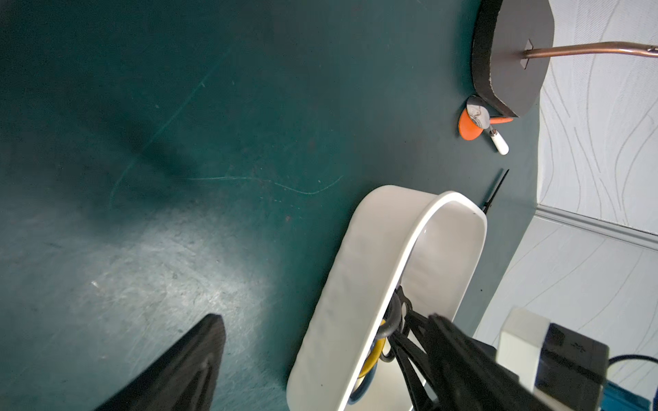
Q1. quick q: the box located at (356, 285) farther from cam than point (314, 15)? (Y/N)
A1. Y

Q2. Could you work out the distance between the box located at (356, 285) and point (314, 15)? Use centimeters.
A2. Around 16.5 centimeters, point to point.

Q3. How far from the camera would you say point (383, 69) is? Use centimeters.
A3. Roughly 17.4 centimeters.

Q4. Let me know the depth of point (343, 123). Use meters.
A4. It's about 0.166 meters away.

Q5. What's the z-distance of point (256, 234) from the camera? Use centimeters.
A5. Point (256, 234) sits about 15.0 centimeters away.

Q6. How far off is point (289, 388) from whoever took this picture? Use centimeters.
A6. Roughly 20.2 centimeters from the viewpoint.

